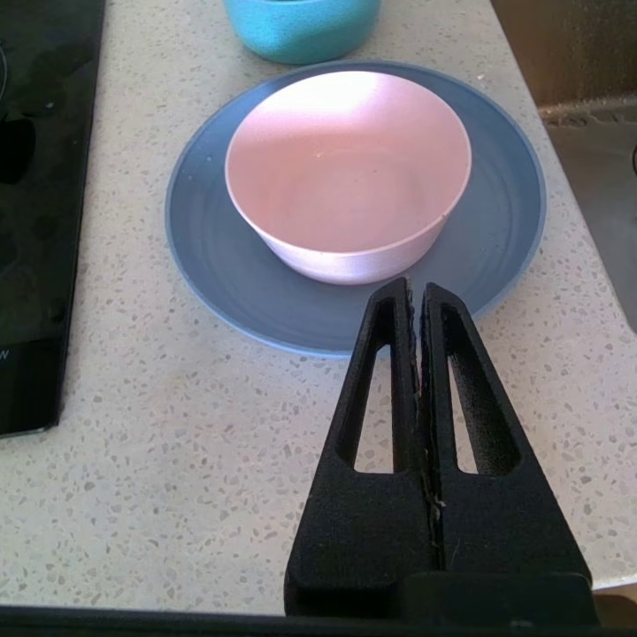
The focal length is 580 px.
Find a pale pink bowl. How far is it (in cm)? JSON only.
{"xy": [347, 172], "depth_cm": 29.9}
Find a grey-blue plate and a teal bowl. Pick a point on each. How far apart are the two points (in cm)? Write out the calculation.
Grey-blue plate: at (495, 231), depth ≈ 28.0 cm
Teal bowl: at (303, 26), depth ≈ 35.0 cm
Difference in the image plane ≈ 16.9 cm
Depth difference = 35.0 - 28.0 = 7.0 cm
Straight-line distance = √(difference in the image plane² + depth difference²) = √(16.9² + 7.0²) = 18.3 cm
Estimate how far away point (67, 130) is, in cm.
35.2
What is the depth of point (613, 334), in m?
0.271
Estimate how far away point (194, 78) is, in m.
0.370
